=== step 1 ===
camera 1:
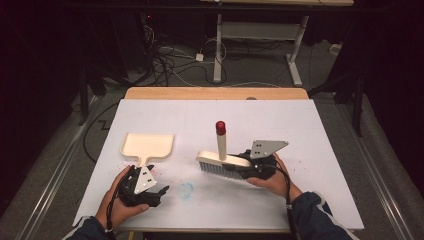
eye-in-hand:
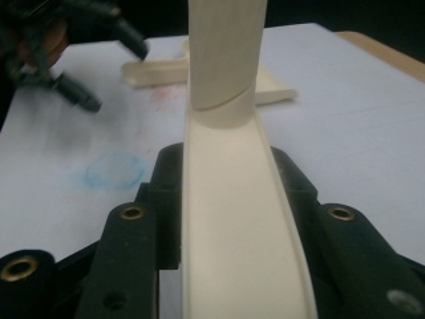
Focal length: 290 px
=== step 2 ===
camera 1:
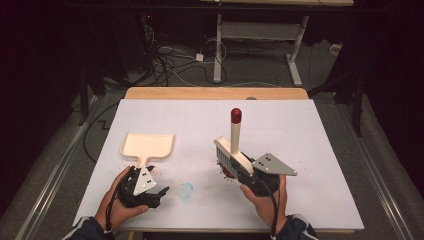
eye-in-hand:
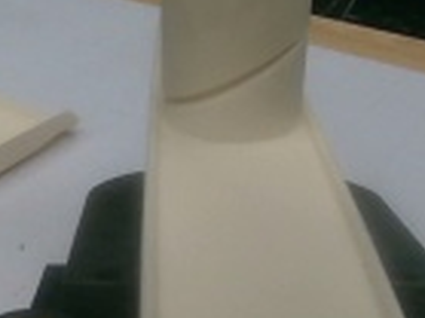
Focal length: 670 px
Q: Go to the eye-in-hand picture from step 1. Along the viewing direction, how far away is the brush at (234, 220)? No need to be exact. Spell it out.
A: Eight centimetres.
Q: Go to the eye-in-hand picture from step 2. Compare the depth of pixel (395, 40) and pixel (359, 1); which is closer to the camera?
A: Pixel (395, 40).
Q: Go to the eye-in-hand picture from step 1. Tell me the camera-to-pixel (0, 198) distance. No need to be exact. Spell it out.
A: Twenty-one centimetres.
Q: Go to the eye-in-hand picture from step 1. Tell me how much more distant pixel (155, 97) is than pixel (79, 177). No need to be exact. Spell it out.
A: Ten centimetres.
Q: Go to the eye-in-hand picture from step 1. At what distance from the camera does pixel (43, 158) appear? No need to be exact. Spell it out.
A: Twenty-four centimetres.
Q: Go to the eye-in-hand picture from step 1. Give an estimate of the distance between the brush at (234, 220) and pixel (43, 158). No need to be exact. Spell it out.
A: Twenty-three centimetres.
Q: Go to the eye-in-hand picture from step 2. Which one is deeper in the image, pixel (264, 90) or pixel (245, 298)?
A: Pixel (264, 90).
